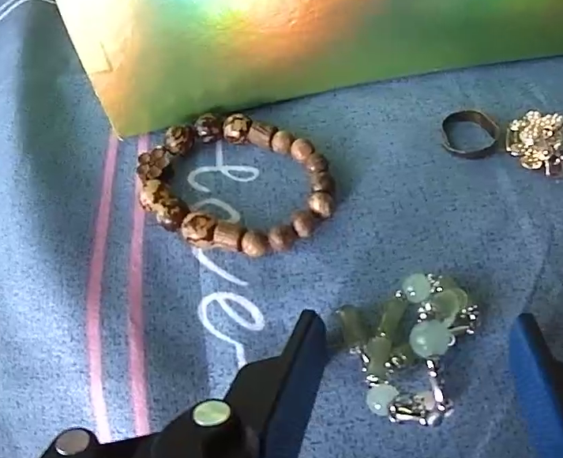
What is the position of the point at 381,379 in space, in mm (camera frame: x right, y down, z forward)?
(24, 39, 118)

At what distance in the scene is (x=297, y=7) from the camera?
0.14 m

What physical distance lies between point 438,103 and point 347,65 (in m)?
0.04

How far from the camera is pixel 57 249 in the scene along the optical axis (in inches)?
6.33

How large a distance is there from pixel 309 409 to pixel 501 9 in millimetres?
150

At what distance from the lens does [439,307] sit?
0.399ft

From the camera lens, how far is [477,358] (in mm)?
119

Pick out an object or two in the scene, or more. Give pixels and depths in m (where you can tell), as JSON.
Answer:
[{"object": "gold flower brooch", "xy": [536, 142], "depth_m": 0.141}, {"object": "wooden bead bracelet", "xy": [234, 193]}, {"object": "dark ring", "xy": [467, 134]}]

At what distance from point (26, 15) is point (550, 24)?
30.1 cm

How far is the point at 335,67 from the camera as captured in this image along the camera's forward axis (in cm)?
16.9

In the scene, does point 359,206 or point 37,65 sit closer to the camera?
point 359,206

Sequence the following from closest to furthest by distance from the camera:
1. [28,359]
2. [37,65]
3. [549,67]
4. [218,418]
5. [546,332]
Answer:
1. [218,418]
2. [546,332]
3. [28,359]
4. [549,67]
5. [37,65]

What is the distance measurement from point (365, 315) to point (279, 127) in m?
0.08

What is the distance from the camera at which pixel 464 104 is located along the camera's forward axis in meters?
0.17

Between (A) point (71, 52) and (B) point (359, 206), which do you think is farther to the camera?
(A) point (71, 52)

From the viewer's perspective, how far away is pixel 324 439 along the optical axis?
0.12 m

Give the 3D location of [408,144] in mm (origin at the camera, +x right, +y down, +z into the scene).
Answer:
(44, -29, 162)

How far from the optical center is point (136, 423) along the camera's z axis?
0.12 m
